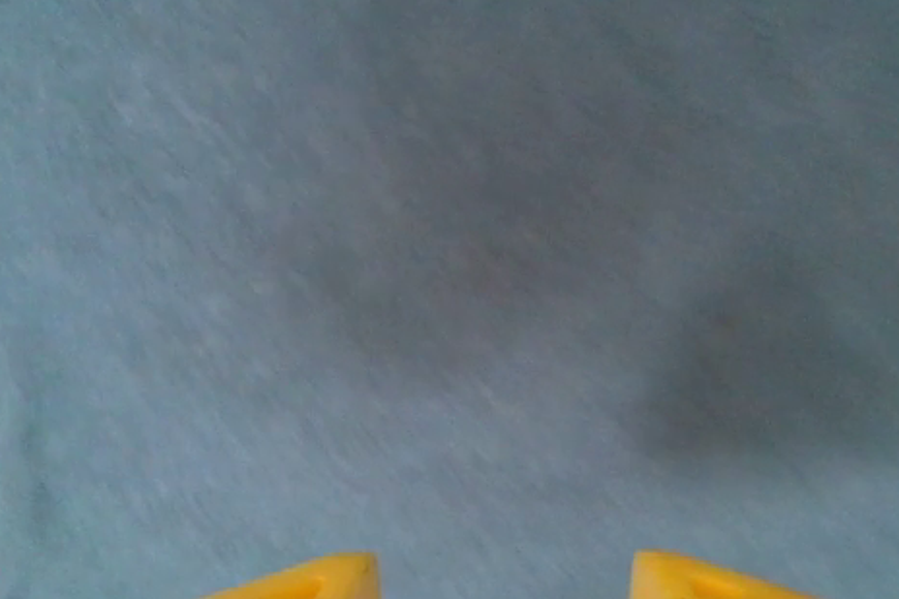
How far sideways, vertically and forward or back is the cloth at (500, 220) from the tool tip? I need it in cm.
left by 0.1, up by 3.8, forward by 2.9
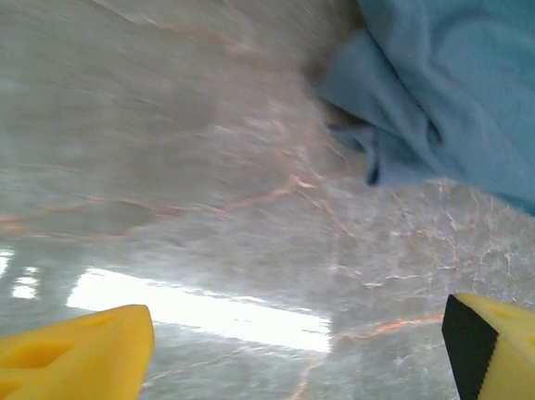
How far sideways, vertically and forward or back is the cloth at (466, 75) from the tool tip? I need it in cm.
right by 8.3, up by 4.0, forward by 11.4
